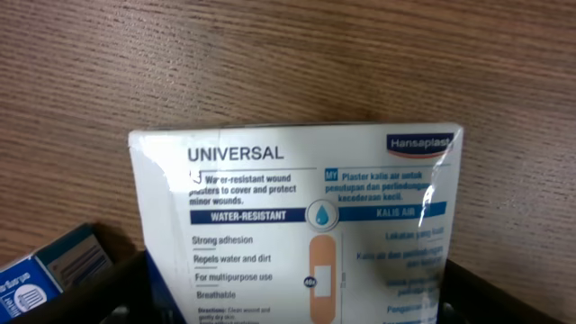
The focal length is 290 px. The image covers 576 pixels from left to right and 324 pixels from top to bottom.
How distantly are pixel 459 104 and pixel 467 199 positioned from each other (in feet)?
0.12

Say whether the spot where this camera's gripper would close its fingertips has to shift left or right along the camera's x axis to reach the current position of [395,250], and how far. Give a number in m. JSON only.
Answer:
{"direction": "right", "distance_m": 0.026}

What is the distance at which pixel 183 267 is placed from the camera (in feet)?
0.23

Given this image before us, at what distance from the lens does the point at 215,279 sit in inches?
2.78

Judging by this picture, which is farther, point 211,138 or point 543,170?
point 543,170

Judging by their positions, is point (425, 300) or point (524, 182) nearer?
point (425, 300)

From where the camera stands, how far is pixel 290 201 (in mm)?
67

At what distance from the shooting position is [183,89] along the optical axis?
0.344ft

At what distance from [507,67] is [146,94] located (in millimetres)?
132

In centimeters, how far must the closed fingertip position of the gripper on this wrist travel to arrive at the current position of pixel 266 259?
2.8

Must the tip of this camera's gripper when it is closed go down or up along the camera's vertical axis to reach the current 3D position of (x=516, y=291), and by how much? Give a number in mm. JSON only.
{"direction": "down", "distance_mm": 20}

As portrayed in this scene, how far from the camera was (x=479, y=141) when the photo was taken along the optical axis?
0.361 ft

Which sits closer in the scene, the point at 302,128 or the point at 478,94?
the point at 302,128

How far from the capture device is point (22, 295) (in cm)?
8.5

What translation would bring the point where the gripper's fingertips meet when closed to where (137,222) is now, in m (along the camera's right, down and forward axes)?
(-0.058, -0.010, 0.018)

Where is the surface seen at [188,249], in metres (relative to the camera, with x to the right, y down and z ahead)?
(-0.024, 0.021, 0.070)

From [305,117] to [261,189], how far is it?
4.8cm

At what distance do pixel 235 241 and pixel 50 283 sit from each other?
6.3 centimetres

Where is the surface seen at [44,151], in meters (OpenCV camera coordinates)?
(-0.091, -0.004, 0.108)

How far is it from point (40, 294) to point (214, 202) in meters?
0.07

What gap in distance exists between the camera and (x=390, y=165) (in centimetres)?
6.6

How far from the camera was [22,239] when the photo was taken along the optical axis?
113 mm

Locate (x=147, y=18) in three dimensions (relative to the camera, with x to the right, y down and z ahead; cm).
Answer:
(-4.9, -5.0, 10.0)

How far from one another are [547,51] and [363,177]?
9.7cm

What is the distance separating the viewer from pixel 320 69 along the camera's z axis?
0.10m
